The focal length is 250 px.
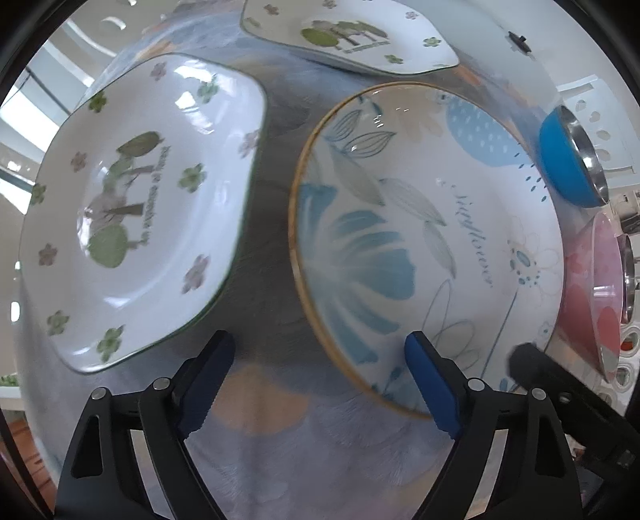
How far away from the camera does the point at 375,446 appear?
117 millimetres

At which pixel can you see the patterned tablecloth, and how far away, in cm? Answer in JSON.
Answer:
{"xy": [321, 459], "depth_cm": 11.3}

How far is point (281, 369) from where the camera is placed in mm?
118

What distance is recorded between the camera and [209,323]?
11.6 centimetres

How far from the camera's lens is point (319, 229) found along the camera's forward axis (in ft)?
0.356

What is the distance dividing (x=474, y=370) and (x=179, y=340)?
16.9cm

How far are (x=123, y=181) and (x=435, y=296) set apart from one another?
20.8 centimetres

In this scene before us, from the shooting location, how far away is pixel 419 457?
119mm

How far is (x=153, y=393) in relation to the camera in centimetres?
6.1

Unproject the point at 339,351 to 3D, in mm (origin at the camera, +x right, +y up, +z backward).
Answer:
(8, -32, -91)

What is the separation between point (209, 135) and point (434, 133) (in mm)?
143

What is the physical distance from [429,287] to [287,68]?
0.181 m

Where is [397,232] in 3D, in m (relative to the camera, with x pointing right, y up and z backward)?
(0.044, 0.020, -0.131)

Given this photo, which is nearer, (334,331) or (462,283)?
(334,331)

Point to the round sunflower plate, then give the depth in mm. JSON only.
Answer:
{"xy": [421, 239], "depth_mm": 133}

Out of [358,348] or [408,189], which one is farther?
[408,189]

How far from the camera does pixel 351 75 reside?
14.3 cm

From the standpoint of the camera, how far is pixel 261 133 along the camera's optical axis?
0.090m
